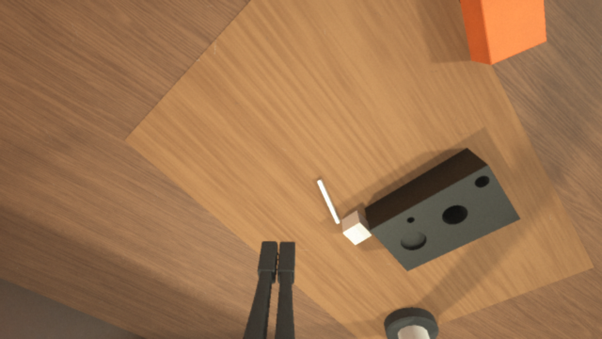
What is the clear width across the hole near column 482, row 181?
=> 1.5 cm
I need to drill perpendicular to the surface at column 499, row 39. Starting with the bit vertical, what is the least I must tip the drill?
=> 0 degrees
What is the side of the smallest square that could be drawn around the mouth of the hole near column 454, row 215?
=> 2.9 cm
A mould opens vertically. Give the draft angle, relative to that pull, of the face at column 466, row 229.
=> 90 degrees
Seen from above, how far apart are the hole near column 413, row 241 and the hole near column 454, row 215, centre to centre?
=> 5.8 cm
